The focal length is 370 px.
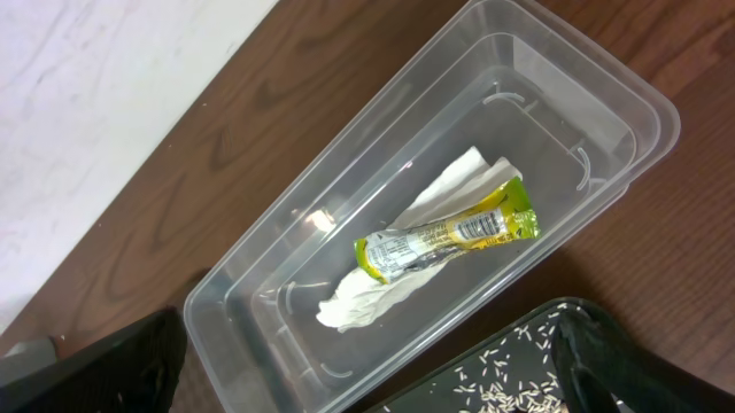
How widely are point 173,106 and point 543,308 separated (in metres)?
0.439

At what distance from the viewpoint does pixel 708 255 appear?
0.236 metres

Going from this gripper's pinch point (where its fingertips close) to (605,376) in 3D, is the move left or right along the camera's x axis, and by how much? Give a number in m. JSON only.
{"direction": "right", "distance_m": 0.049}

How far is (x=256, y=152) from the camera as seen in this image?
0.402m

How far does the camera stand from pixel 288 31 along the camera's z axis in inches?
15.70

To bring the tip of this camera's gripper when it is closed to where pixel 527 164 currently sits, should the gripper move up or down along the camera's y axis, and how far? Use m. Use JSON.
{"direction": "up", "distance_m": 0.066}

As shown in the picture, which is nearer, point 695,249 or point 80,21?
point 695,249

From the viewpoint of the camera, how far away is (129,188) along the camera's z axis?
1.594 feet

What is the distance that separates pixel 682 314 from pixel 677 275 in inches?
0.98

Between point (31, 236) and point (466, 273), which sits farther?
point (31, 236)

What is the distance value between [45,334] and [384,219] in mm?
550

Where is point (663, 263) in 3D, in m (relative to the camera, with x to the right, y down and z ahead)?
(0.199, 0.039, 0.245)

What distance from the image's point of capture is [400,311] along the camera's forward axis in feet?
1.055

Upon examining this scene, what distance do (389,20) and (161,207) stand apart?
13.52 inches

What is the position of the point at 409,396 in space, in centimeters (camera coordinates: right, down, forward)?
(3.7, 15.7, 30.4)

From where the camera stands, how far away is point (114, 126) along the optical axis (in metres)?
0.416

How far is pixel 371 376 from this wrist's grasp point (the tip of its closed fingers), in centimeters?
25.5

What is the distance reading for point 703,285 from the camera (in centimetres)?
23.5

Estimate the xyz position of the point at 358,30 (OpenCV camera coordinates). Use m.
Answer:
(-0.005, -0.171, 0.363)

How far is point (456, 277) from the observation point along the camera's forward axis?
30.6 centimetres

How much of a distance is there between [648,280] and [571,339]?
21.5 centimetres

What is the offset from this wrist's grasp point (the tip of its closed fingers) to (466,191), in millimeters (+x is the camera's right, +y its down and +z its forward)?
(81, -46, 197)

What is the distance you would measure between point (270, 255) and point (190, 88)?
9.06 inches

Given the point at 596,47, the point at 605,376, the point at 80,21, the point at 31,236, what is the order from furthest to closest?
the point at 31,236 > the point at 80,21 > the point at 596,47 > the point at 605,376

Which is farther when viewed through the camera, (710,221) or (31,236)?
(31,236)

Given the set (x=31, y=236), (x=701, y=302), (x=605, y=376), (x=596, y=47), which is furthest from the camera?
(x=31, y=236)

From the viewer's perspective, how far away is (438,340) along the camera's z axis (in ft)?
0.990
